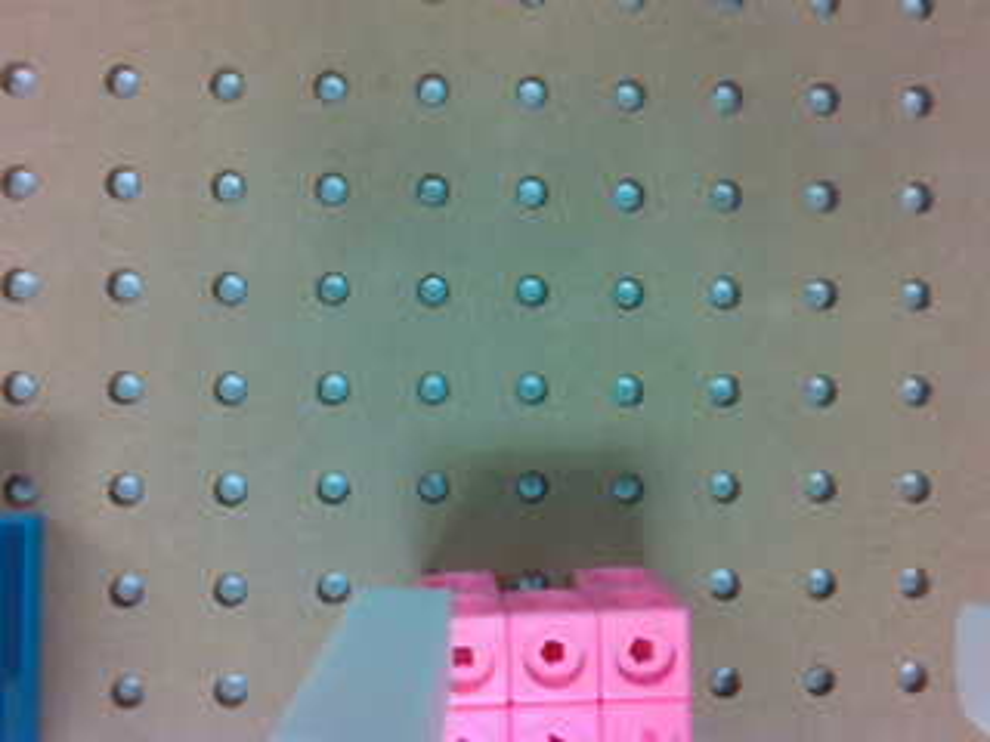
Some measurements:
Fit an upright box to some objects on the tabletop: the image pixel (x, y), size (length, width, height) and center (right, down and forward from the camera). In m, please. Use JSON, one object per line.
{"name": "pink plastic block", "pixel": [645, 629], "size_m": [0.021, 0.019, 0.040], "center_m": [0.031, 0.060, 0.227]}

